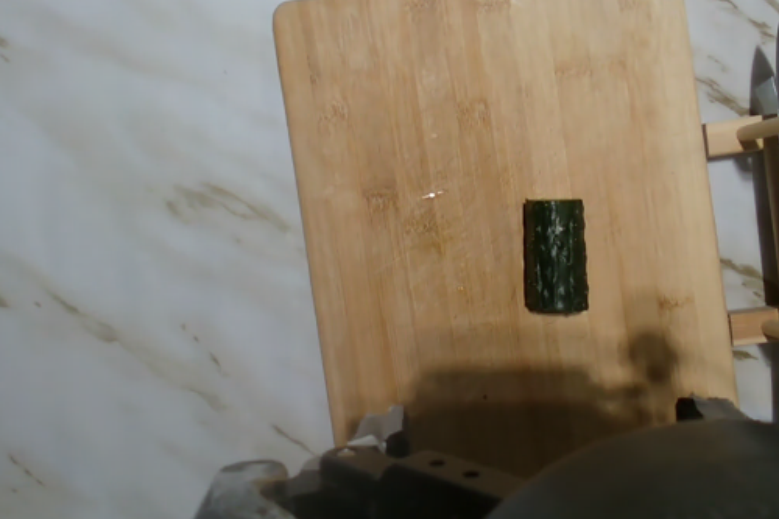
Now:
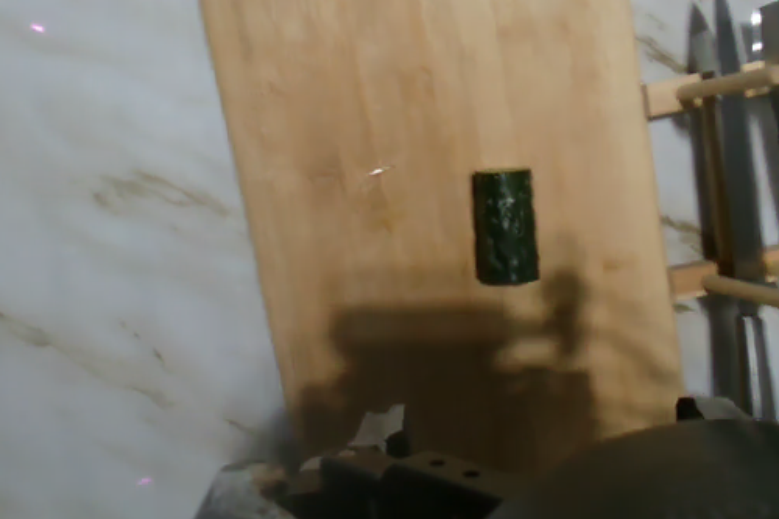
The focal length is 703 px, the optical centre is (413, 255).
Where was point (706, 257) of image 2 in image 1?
[768, 304]
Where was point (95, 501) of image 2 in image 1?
[143, 496]
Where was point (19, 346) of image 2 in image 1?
[89, 341]
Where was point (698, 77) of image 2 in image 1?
[760, 118]
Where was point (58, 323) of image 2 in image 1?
[126, 322]
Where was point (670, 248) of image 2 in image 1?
[731, 291]
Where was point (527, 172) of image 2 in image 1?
[578, 202]
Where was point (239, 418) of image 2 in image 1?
[288, 428]
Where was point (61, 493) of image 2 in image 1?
[113, 485]
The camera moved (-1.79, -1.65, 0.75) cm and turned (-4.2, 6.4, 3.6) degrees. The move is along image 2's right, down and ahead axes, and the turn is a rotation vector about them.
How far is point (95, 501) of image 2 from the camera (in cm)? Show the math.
In image 1: (143, 496)
Lens distortion: small
With the camera's turn undone = (143, 496) rotated by (4.2, -6.4, -3.6) degrees = (71, 469)
Parallax in y = 469 - 501 = -32 px
Pixels from centre = 469 - 255 = 214 px
Depth = (focal length × move down - pixels from centre × move ahead) / parallax = (703 × (-1.65) - 214 × 0.75) / (-32) = (-1159.95 - 160.5) / (-32) = -1320.45 / (-32) = 41.3 cm
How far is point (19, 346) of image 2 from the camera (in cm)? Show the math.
In image 1: (89, 341)
Lens distortion: small
With the camera's turn undone = (89, 341) rotated by (4.2, -6.4, -3.6) degrees = (-4, 316)
Parallax in y = 316 - 346 = -30 px
Pixels from centre = 316 - 255 = 61 px
Depth = (focal length × move down - pixels from centre × move ahead) / parallax = (703 × (-1.65) - 61 × 0.75) / (-30) = (-1159.95 - 45.75) / (-30) = -1205.7 / (-30) = 40.2 cm
